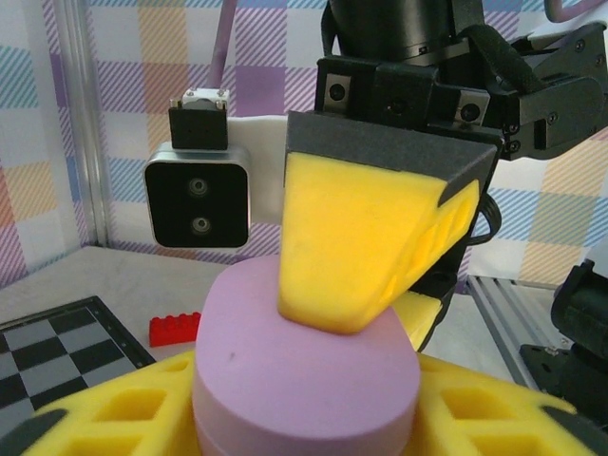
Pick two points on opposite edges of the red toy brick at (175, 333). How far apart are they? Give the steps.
Physical span ≈ 3.4 cm
Edge pixels: (173, 315), (177, 344)
Span in pixels = √((177 − 173)² + (344 − 315)²) = 29 px
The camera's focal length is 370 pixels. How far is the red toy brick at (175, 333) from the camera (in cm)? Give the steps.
Distance = focal length × physical span ÷ span in pixels = 370 × 3.4 ÷ 29 = 43.4 cm
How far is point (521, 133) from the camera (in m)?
0.188
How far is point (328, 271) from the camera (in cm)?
7.1
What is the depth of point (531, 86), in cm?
17.9
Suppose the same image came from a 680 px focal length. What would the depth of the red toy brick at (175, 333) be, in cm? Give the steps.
Distance = focal length × physical span ÷ span in pixels = 680 × 3.4 ÷ 29 = 79.7 cm
